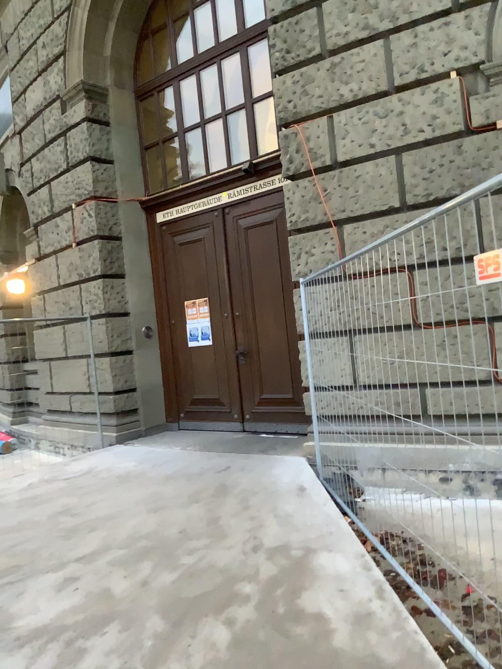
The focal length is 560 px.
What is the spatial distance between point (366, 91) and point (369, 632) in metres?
4.26

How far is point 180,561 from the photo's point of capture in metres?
3.34

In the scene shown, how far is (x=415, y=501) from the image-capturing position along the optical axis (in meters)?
2.65

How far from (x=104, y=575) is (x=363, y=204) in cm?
356

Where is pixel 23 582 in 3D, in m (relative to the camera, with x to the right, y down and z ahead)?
(-1.32, 1.50, 3.25)

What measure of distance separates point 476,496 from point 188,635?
4.72 ft

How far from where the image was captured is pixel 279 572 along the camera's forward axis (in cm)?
310

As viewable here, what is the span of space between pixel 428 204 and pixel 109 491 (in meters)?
3.64

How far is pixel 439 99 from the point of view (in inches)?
181

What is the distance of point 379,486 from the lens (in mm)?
3184

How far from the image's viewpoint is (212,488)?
4.66 meters

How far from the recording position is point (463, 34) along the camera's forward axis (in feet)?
14.7

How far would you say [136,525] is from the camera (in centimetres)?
400

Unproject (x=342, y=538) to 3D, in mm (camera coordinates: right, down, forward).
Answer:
(575, 1310, 3443)

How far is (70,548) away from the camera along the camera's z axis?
3680 mm

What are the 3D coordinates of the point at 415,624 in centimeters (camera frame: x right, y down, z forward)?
(84, 151, 281)
